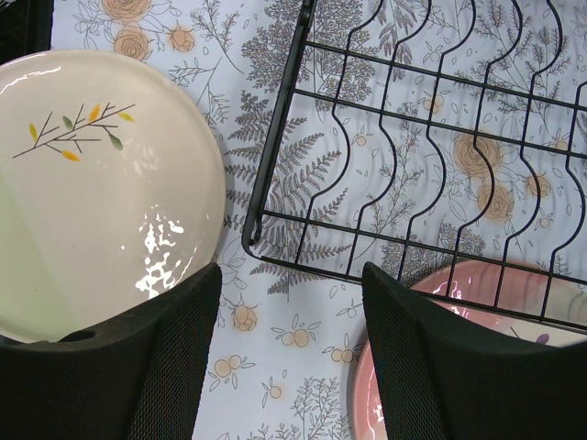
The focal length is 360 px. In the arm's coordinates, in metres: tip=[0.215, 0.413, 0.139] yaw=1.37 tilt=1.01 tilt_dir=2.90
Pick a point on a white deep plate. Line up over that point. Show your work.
White deep plate: at (113, 171)
Going straight down, the gripper lands at: (282, 271)
Offset right in the picture ≈ -0.124 m
Offset up in the picture ≈ 0.071 m
Picture right, in the arm's axes = (cos(yaw), sin(yaw)) = (cos(1.37), sin(1.37)) = (0.199, 0.980)
Picture up, in the arm's axes = (-sin(yaw), cos(yaw)) = (-0.980, 0.199)
Move = offset right × picture right + offset up × picture up = -0.124 × (0.199, 0.980) + 0.071 × (-0.980, 0.199) = (-0.094, -0.107) m
Goal = tip + move = (0.215, 0.413) + (-0.094, -0.107) = (0.121, 0.306) m
Distance to move = √((-0.094)² + (-0.107)²) = 0.142 m
Lined up before moving (within 0.02 m)? 0.142 ≥ 0.02, so no
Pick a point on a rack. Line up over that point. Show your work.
Rack: at (296, 224)
Going straight down, the gripper lands at: (282, 271)
Offset right in the picture ≈ 0.010 m
Offset up in the picture ≈ 0.035 m
Picture right, in the arm's axes = (cos(yaw), sin(yaw)) = (cos(1.37), sin(1.37)) = (0.199, 0.980)
Picture up, in the arm's axes = (-sin(yaw), cos(yaw)) = (-0.980, 0.199)
Move = offset right × picture right + offset up × picture up = 0.010 × (0.199, 0.980) + 0.035 × (-0.980, 0.199) = (-0.032, 0.017) m
Goal = tip + move = (0.215, 0.413) + (-0.032, 0.017) = (0.183, 0.430) m
Distance to move = √((-0.032)² + 0.017²) = 0.036 m
Lined up before moving (within 0.02 m)? 0.036 ≥ 0.02, so no
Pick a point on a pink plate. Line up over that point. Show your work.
Pink plate: at (475, 279)
Going straight down, the gripper lands at: (282, 271)
Offset right in the picture ≈ 0.141 m
Offset up in the picture ≈ -0.006 m
Picture right, in the arm's axes = (cos(yaw), sin(yaw)) = (cos(1.37), sin(1.37)) = (0.199, 0.980)
Picture up, in the arm's axes = (-sin(yaw), cos(yaw)) = (-0.980, 0.199)
Move = offset right × picture right + offset up × picture up = 0.141 × (0.199, 0.980) + (-0.006) × (-0.980, 0.199) = (0.034, 0.137) m
Goal = tip + move = (0.215, 0.413) + (0.034, 0.137) = (0.249, 0.550) m
Distance to move = √(0.034² + 0.137²) = 0.141 m
Lined up before moving (within 0.02 m)? 0.141 ≥ 0.02, so no
